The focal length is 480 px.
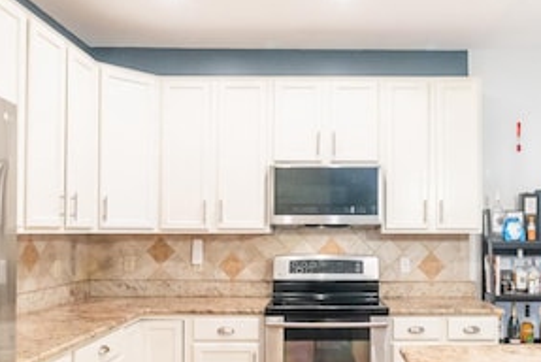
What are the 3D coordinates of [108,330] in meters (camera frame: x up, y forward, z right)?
(-0.80, 2.53, -0.84)

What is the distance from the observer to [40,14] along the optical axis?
3228mm

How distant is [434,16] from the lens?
117 inches

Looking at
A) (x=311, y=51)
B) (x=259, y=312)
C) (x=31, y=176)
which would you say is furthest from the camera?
(x=311, y=51)

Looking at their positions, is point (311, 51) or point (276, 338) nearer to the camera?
point (276, 338)

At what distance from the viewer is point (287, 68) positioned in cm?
357

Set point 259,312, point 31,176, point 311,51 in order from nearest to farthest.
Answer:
point 31,176
point 259,312
point 311,51

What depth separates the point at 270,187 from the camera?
10.7 feet

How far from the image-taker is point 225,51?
364cm

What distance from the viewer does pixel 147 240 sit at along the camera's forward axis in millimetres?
3642

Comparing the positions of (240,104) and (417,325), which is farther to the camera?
(240,104)

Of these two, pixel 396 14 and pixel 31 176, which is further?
pixel 396 14

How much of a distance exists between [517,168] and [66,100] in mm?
3013

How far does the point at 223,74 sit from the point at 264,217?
43.8 inches

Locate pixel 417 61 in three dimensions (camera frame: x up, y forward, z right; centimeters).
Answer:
(86, 352, 110)

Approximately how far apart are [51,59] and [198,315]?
164 cm

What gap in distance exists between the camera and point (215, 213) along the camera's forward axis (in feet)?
10.9

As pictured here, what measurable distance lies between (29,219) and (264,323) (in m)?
1.41

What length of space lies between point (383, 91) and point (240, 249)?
60.0 inches

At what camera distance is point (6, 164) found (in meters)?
1.59

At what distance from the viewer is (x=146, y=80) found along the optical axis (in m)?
3.41

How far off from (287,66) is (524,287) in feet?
7.48

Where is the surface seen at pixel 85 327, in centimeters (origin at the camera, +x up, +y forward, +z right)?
(-76, 247, -93)
